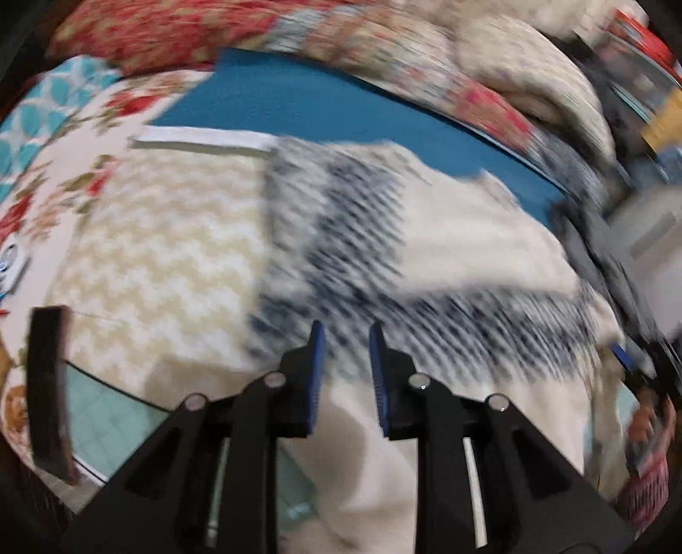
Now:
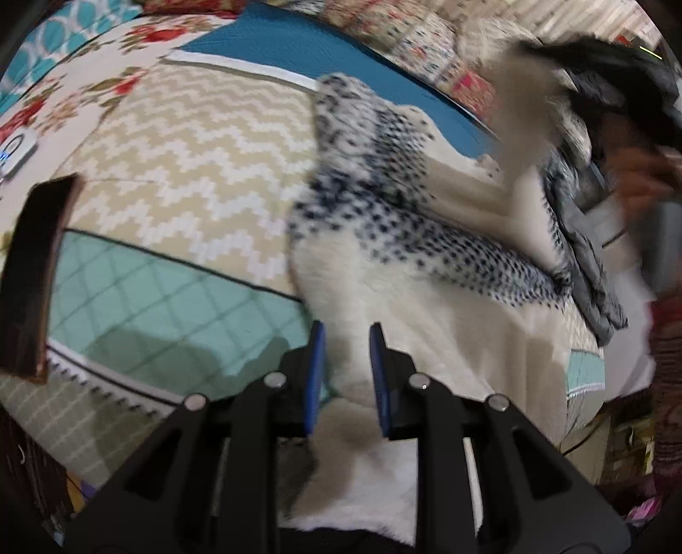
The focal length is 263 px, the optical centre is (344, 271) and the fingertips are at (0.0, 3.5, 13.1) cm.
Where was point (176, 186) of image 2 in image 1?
[142, 324]
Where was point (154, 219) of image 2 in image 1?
[130, 364]
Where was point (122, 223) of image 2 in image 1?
[107, 366]
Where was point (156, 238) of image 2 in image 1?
[135, 384]
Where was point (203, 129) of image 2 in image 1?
[166, 247]
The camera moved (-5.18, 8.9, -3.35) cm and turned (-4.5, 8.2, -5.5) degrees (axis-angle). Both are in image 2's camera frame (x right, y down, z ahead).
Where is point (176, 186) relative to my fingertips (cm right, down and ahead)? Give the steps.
In image 1: (142, 324)
Lens distortion: too large to triangulate
Depth by eye ≈ 18.4 cm
Right of the camera ≈ -14.5 cm
Down from the camera ≈ -7.3 cm
From the fingertips = (right, down, depth) - fingertips = (-14.5, -7.3, 18.4) - (0.0, 3.5, 13.1) = (-14.5, -10.8, 5.3) cm
Would the fingertips close on that exact spot? no
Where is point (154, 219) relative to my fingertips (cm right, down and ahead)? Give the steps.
In image 1: (130, 364)
Lens distortion: too large to triangulate
Depth by eye ≈ 16.6 cm
Right of the camera ≈ -15.2 cm
Down from the camera ≈ -4.1 cm
From the fingertips = (right, down, depth) - fingertips = (-15.2, -4.1, 16.6) - (0.0, 3.5, 13.1) = (-15.2, -7.6, 3.5) cm
Would the fingertips close on that exact spot? no
